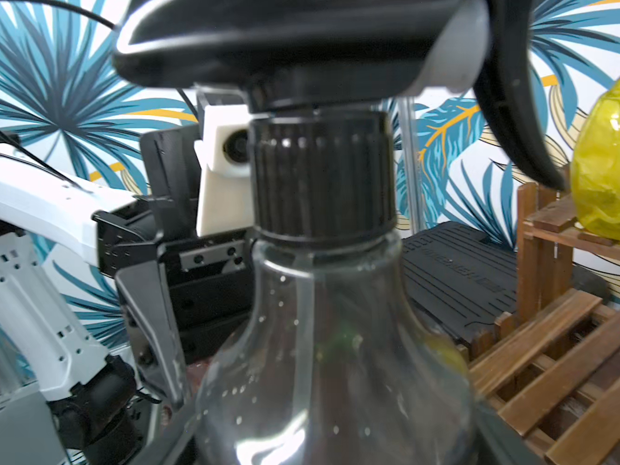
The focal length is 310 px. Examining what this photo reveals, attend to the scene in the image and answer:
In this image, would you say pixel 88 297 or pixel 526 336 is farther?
pixel 88 297

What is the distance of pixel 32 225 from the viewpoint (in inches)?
12.39

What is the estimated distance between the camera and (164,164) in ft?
0.82

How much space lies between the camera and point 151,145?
25.3cm

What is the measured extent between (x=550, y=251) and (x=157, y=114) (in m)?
0.71

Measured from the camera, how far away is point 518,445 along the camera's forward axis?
6.6 cm

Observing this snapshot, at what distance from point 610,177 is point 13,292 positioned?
0.59 meters

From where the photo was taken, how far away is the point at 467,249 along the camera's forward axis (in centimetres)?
65.0

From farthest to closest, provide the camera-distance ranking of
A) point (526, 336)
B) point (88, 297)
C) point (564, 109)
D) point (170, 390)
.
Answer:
point (88, 297) → point (564, 109) → point (526, 336) → point (170, 390)

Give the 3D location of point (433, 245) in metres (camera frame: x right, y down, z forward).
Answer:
(0.286, 0.025, 0.699)

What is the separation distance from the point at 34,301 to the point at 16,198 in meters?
0.14

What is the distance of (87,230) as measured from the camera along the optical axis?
29.2cm

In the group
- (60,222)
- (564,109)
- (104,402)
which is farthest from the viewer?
(564,109)

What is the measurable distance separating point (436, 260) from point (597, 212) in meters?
0.41

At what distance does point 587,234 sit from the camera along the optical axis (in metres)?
0.25

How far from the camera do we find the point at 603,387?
265 millimetres

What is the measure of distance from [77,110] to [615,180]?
2.655 ft

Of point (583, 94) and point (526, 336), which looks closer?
point (526, 336)

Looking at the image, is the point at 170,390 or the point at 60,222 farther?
the point at 60,222

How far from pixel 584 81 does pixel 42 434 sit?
1.04 meters

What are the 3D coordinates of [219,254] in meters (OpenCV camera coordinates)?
(-0.056, 0.012, 0.204)

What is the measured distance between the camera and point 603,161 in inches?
8.70

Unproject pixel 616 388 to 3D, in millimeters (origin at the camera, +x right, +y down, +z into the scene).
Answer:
(267, 126, 255)
